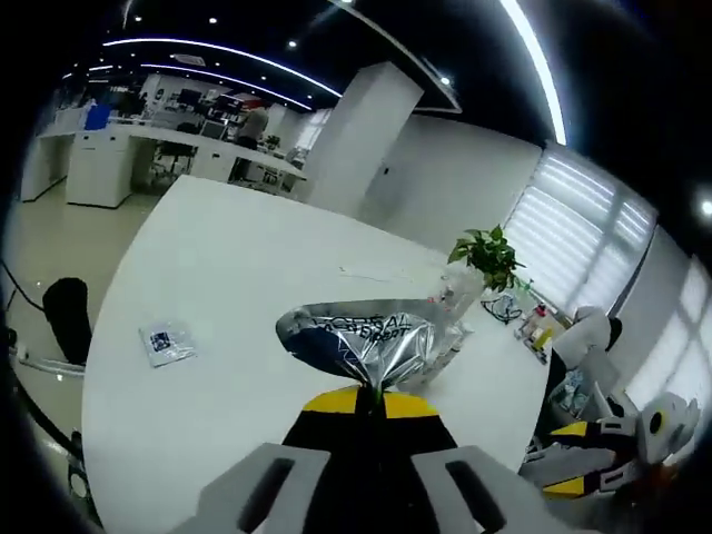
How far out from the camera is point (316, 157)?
2655 millimetres

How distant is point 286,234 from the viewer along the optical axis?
607 mm

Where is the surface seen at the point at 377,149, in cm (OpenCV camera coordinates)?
(13.1, -167.4, 263.6)

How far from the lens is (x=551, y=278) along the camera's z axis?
1875 mm

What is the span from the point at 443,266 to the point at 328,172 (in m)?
1.910

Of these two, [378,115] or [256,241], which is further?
[378,115]

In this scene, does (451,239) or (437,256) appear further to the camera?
(451,239)

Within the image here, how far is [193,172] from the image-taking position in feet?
4.903

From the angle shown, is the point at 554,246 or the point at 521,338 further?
the point at 554,246

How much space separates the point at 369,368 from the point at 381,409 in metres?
0.020

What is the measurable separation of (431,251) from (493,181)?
1.649 meters

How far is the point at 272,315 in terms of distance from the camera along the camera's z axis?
323mm

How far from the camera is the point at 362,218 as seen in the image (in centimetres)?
378.2

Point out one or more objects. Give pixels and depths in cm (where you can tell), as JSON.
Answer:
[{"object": "small blue-and-white sachet", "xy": [167, 342]}, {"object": "silver pouch", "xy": [362, 339], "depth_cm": 11.1}, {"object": "white table", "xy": [256, 267], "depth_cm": 40.3}]

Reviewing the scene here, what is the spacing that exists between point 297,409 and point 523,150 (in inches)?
127.72

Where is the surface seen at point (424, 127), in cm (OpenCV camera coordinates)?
(92.9, -251.9, 314.7)

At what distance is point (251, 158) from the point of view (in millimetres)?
1853

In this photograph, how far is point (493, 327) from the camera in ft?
2.708
